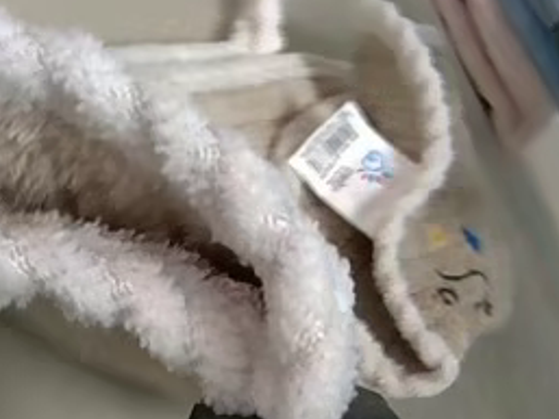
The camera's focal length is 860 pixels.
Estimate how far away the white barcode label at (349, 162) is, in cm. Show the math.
Physical span: about 3.1 cm
Endpoints: (317, 130), (392, 206)
Apparent span = sqrt((392 - 317)^2 + (206 - 130)^2) = 107 px
Depth = focal length * physical span / apparent span = 860 * 3.1 / 107 = 24.9 cm
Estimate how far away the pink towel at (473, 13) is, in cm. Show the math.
Physical span: about 3.0 cm
Endpoints: (446, 27), (496, 2)
Apparent span = sqrt((496 - 446)^2 + (27 - 2)^2) = 56 px
Depth = focal length * physical span / apparent span = 860 * 3.0 / 56 = 46.1 cm
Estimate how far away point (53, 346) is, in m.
0.177
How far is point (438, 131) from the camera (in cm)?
25.0
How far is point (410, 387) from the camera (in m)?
0.248
